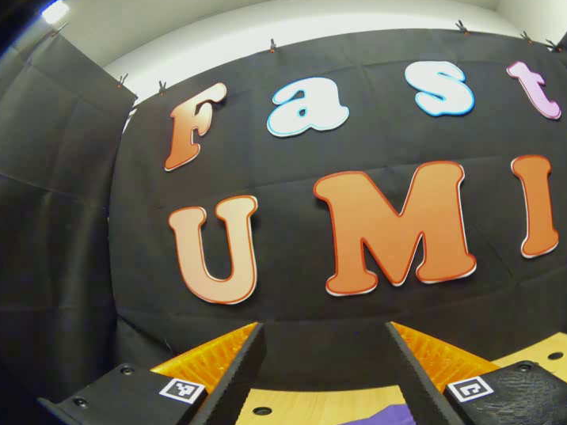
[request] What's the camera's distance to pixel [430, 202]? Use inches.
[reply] 21 inches
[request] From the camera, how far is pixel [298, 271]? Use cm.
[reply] 64 centimetres
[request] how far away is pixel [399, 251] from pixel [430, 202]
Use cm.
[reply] 16 centimetres
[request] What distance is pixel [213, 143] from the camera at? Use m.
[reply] 0.81 metres
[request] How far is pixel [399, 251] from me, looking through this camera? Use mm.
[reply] 554 millimetres
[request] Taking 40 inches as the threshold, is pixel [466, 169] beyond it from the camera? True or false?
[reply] False
